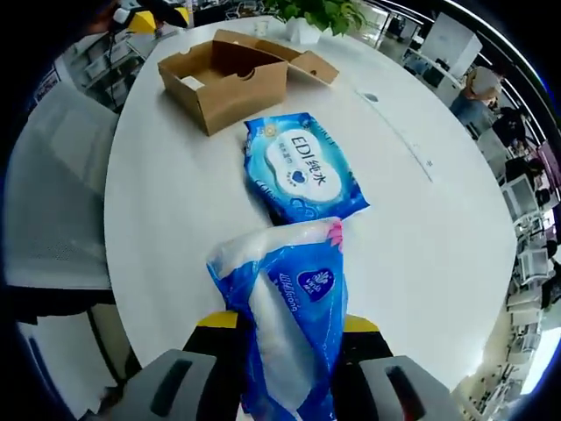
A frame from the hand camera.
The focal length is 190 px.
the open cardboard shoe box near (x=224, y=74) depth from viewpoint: 31.3 centimeters
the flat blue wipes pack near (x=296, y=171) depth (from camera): 20.5 centimeters
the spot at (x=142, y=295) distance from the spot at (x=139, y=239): 7.3 centimeters
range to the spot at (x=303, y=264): 9.1 centimeters
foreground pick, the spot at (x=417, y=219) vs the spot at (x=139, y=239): the spot at (x=139, y=239)
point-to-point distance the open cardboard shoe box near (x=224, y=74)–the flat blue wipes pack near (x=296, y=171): 35.4 centimeters
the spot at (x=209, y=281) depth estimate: 18.7 centimeters
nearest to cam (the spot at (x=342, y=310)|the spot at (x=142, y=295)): the spot at (x=342, y=310)
